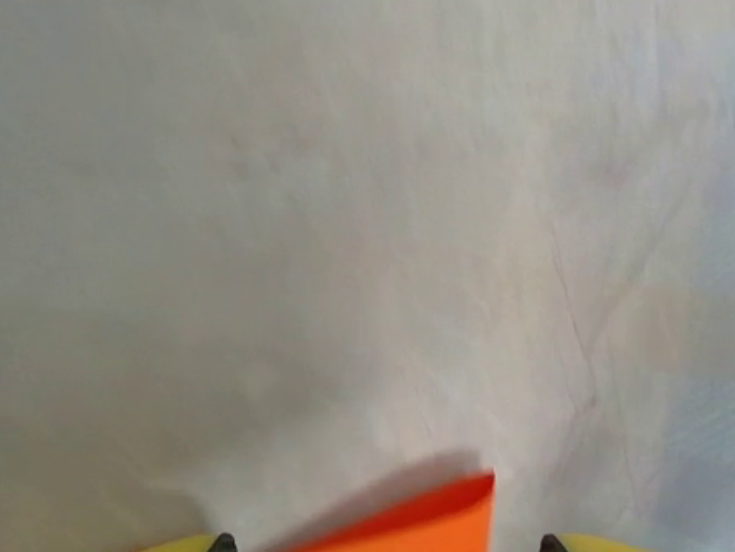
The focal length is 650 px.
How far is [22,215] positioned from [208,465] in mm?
42

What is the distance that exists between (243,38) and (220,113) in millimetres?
10

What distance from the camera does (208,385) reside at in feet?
0.29

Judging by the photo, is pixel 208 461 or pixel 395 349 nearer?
pixel 208 461

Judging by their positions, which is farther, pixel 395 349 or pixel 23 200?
pixel 395 349

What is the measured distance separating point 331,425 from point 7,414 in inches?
1.97

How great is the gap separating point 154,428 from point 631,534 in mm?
190

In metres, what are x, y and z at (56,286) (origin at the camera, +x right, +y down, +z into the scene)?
(-0.035, 0.001, 0.074)

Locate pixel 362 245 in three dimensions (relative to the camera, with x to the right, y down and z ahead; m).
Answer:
(-0.001, -0.005, 0.106)

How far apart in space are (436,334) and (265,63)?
0.192ft

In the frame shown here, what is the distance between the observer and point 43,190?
7.1cm

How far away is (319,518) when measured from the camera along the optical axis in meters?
0.11

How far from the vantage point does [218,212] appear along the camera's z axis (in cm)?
8.7

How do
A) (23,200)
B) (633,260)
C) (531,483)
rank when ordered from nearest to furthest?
1. (23,200)
2. (531,483)
3. (633,260)

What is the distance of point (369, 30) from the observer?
0.332 ft

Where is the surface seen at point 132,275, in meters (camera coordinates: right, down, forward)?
(-0.029, 0.000, 0.080)

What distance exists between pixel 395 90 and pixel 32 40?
5.5cm

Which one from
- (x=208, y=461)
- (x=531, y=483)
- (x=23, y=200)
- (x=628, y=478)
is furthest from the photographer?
(x=628, y=478)

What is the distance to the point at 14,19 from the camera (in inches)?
2.67

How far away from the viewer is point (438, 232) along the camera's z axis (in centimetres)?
11.9

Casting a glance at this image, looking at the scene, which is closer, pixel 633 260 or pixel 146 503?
pixel 146 503

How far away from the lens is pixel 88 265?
76 millimetres

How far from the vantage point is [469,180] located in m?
0.12
